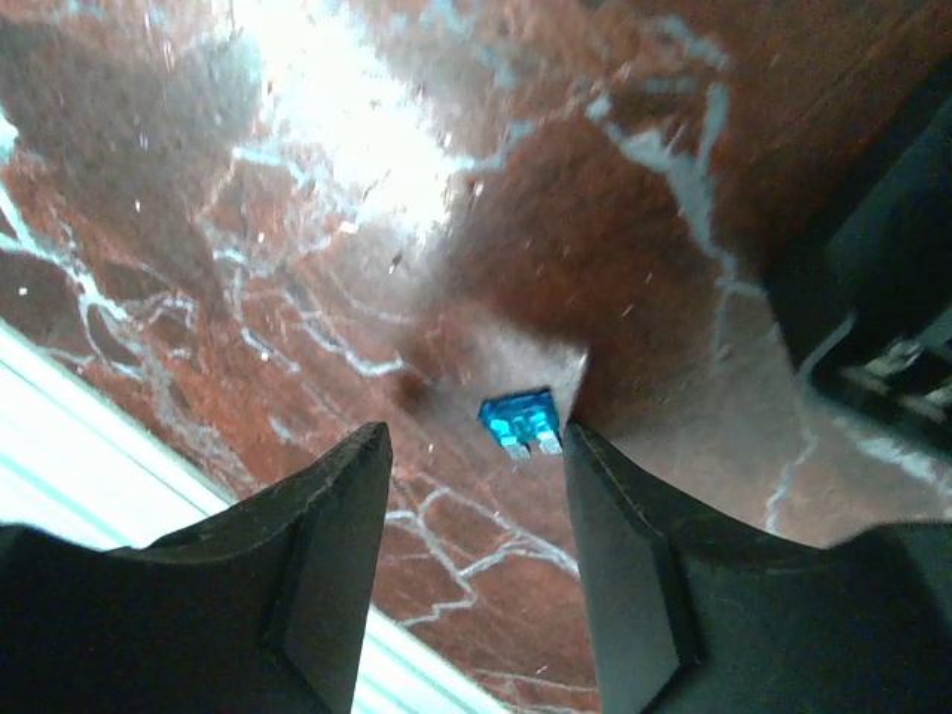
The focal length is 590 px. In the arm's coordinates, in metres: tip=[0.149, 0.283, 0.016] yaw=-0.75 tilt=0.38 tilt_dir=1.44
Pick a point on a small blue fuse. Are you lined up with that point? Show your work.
Small blue fuse: at (519, 420)
Spot straight below the gripper: (464, 417)
Error right in the image ~ 0.016 m
Error up in the image ~ 0.005 m
Image right, in the arm's axes = (cos(yaw), sin(yaw)) = (cos(-0.75), sin(-0.75)) = (0.732, -0.682)
Image up, in the arm's axes = (-sin(yaw), cos(yaw)) = (0.682, 0.732)
Move = error right * image right + error up * image up = 0.016 * (0.732, -0.682) + 0.005 * (0.682, 0.732) = (0.015, -0.007) m
Target = tip + move = (0.149, 0.283) + (0.015, -0.007) = (0.164, 0.276) m
Length of the move = sqrt(0.015**2 + (-0.007)**2) = 0.017 m
Lined up (within 0.02 m)? 0.017 < 0.02, so yes
